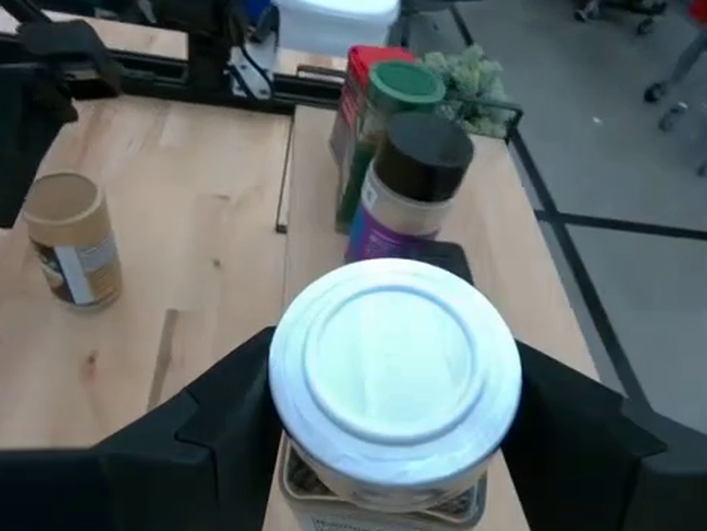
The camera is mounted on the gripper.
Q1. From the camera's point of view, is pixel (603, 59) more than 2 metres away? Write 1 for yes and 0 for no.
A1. 1

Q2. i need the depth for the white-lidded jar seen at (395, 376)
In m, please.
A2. 0.082 metres

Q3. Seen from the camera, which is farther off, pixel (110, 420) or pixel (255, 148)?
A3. pixel (255, 148)

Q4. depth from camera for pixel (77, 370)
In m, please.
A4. 0.382 metres

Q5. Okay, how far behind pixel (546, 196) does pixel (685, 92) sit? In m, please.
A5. 0.911 metres

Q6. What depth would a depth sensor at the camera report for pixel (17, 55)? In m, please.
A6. 0.245 metres

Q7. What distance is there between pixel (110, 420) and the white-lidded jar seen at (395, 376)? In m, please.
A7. 0.355 metres

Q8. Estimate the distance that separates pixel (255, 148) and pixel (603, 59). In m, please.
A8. 3.545 metres

